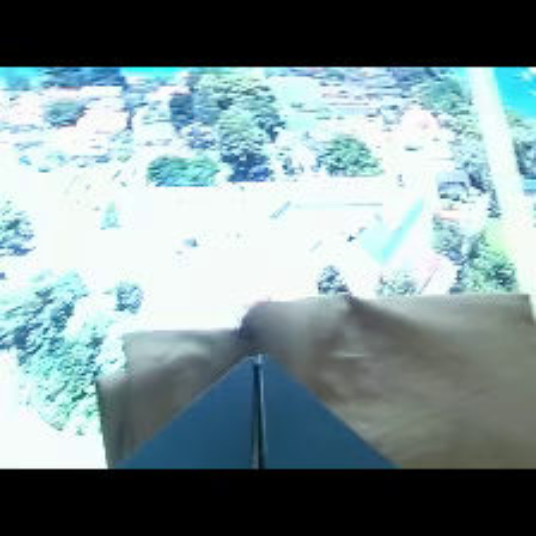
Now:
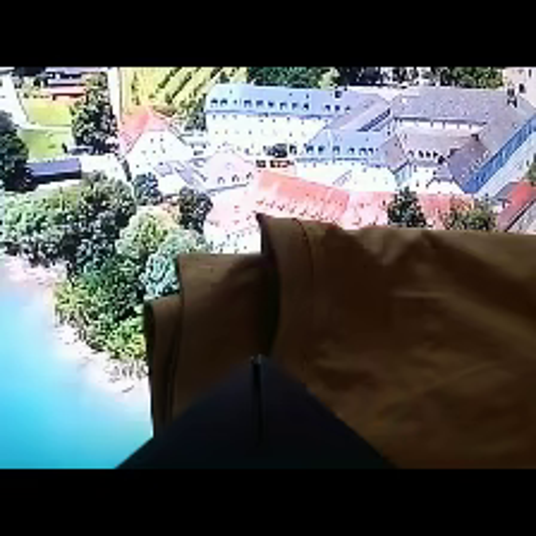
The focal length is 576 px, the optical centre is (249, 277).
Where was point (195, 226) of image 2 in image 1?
[130, 306]
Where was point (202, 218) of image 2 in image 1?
[138, 303]
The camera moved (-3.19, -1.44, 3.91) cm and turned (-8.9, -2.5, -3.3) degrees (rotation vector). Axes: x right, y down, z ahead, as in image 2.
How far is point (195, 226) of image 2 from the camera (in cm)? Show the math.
Same point in image 1: (130, 306)
Lens distortion: small
Corrected for the turn = (130, 306) rotated by (8.9, 2.5, 3.3) degrees = (157, 210)
Shift in x = 157 − 195 = -38 px
Pixels from centre = 157 − 249 = -92 px
Depth = (focal length × move right − pixels from centre × move ahead) / shift = (576 × (-3.19) − (-92) × 3.91) / (-38) = (-1837.44 − (-359.72)) / (-38) = -1477.72 / (-38) = 38.9 cm
